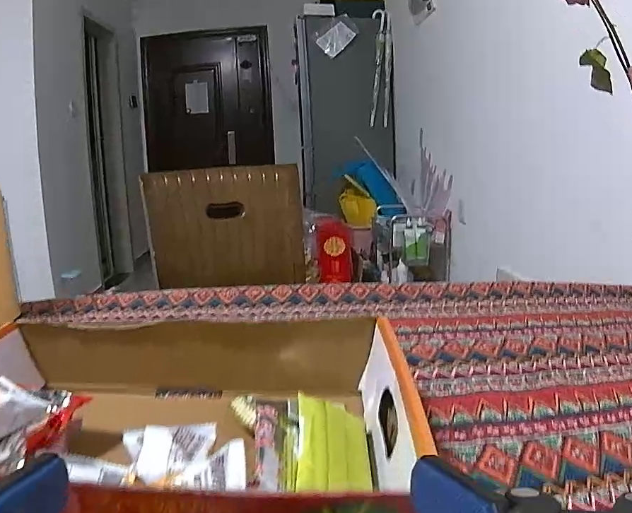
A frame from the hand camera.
camera depth of the surface at (226, 111): 4.79 meters
nearer the camera, the surface at (95, 104) or the surface at (560, 182): the surface at (560, 182)
closest between the surface at (284, 142) and the surface at (174, 195): the surface at (174, 195)
depth at the surface at (281, 137): 4.87 meters
range the surface at (174, 195) to the surface at (560, 182): 0.96 meters
